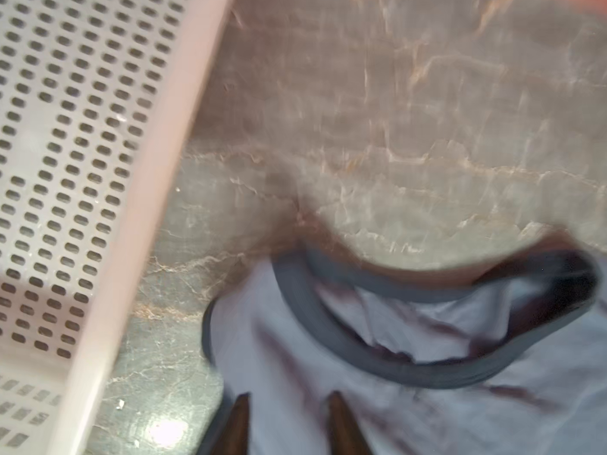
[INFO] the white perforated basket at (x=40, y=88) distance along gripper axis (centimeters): 15.7
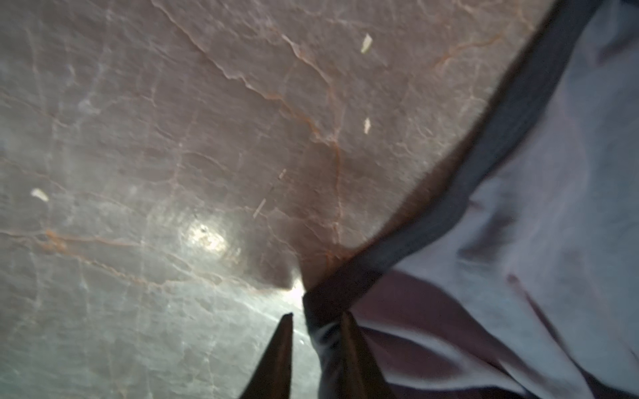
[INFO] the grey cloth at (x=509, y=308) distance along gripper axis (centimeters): 1.5
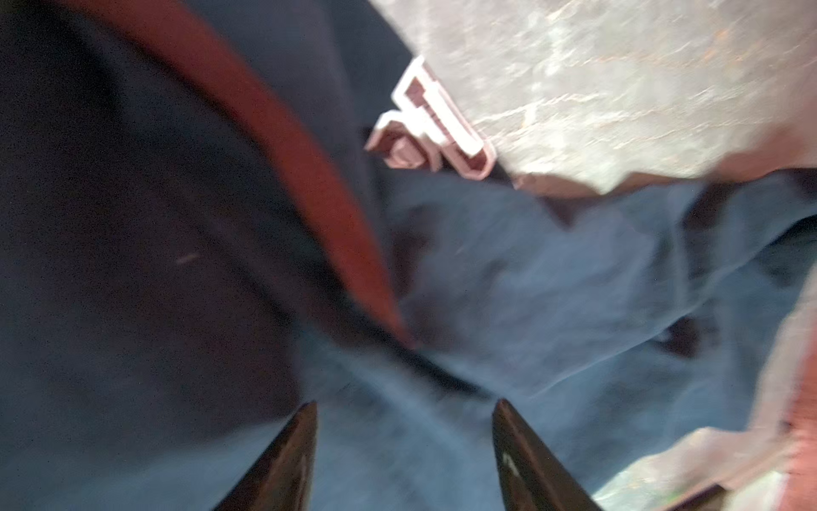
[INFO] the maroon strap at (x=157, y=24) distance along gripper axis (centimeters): 4.3
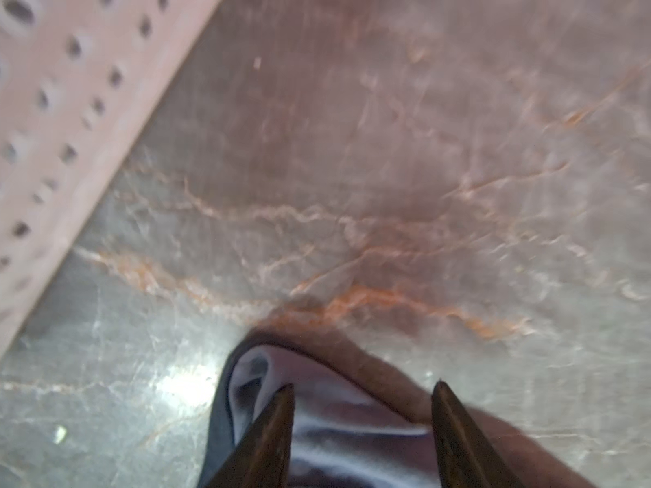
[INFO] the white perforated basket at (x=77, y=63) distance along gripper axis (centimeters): 4.3
